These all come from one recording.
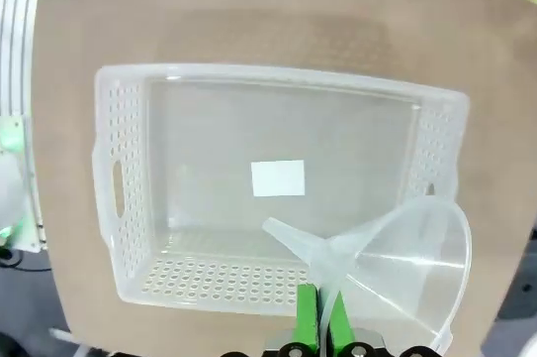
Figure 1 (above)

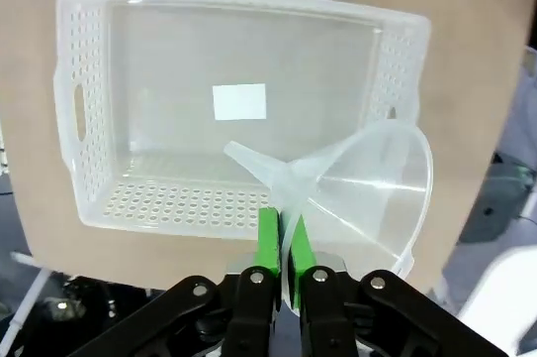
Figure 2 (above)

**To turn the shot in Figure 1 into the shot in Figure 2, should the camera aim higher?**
no

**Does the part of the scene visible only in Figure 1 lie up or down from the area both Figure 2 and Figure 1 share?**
up

